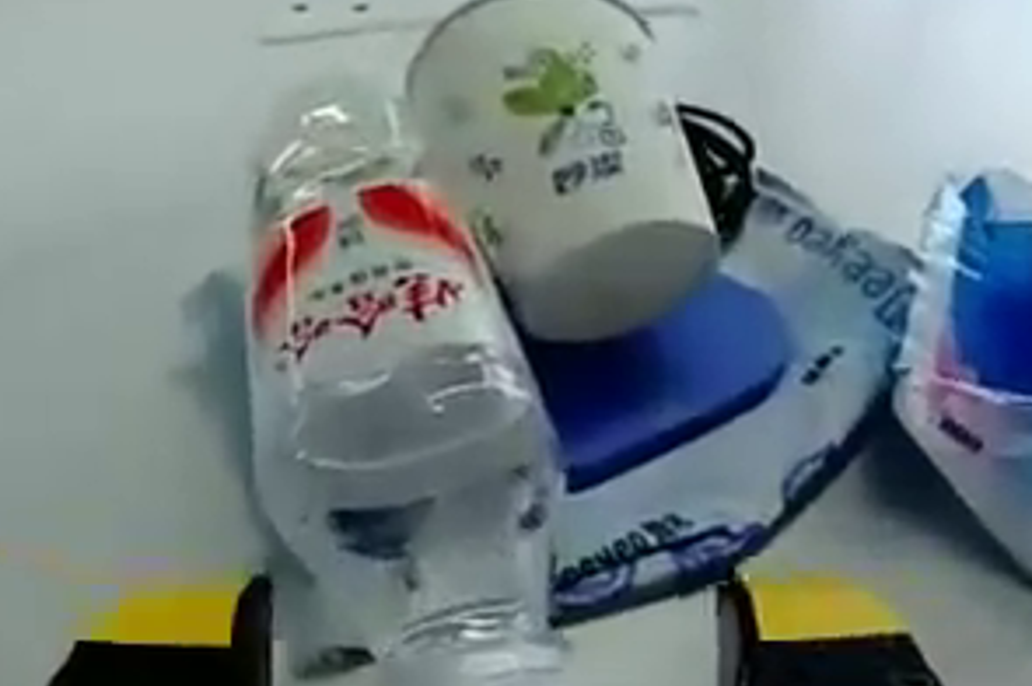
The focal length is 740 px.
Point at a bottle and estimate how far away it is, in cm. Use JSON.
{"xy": [404, 439], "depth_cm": 12.3}
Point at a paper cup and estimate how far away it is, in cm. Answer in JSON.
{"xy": [543, 117], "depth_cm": 17.5}
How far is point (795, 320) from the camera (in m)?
0.222
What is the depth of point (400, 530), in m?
0.123
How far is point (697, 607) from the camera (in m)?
0.154
